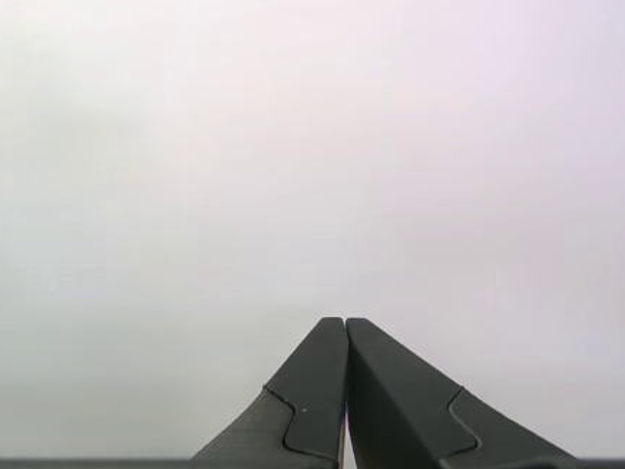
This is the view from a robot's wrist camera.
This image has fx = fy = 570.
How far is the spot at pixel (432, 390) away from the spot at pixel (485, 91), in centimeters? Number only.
84.0
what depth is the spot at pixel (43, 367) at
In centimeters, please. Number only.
95.3
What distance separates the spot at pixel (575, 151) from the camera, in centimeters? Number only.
88.1
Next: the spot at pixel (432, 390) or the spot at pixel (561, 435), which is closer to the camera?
spot at pixel (432, 390)
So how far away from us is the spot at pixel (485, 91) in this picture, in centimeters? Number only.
84.5
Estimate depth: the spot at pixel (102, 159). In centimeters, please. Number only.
84.6
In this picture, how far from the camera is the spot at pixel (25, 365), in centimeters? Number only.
94.9
